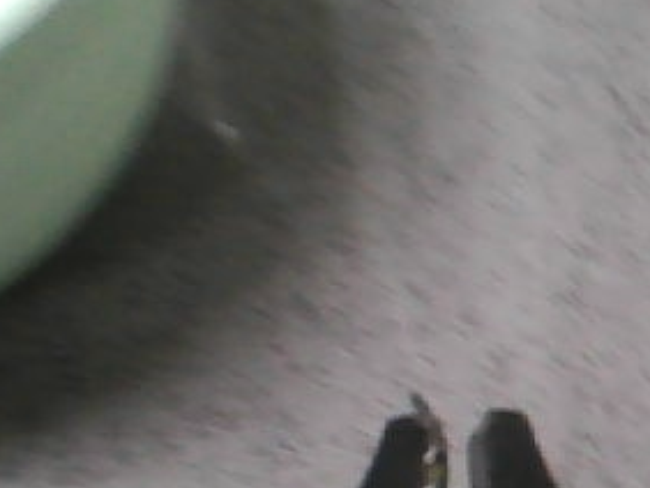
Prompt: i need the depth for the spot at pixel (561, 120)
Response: 28.3 cm

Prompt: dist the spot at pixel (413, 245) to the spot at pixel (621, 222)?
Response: 4.9 cm

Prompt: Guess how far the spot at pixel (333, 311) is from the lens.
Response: 25.8 cm

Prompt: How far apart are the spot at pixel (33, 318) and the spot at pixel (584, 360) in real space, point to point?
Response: 12.6 cm

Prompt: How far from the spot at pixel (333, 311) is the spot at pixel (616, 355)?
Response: 6.4 cm

